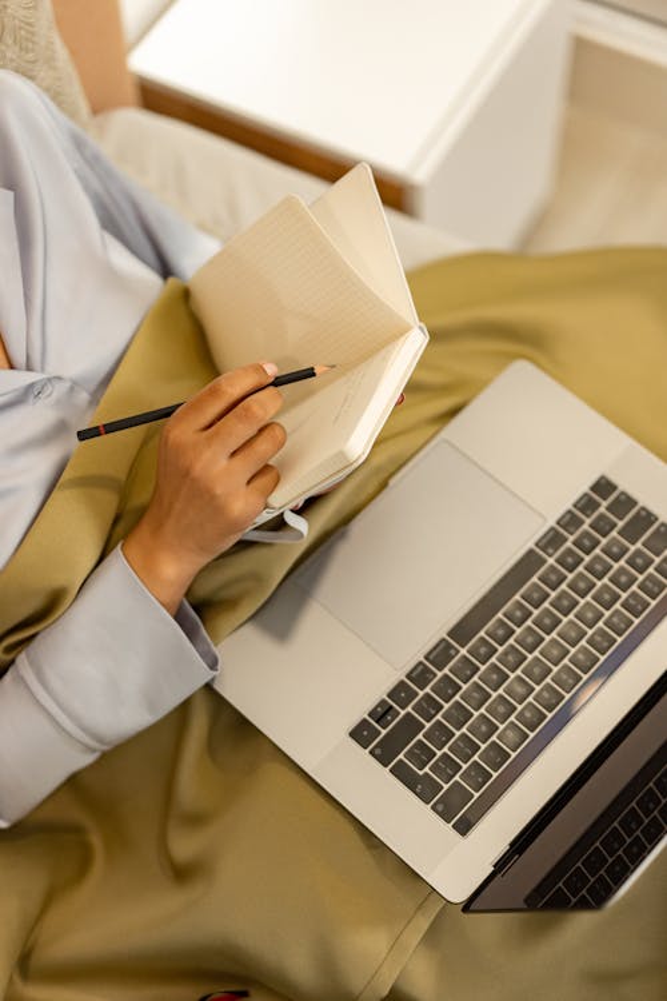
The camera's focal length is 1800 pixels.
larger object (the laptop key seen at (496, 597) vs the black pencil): the black pencil
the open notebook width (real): 7.1 inches
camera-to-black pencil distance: 46.7 inches
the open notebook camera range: 46.4 inches
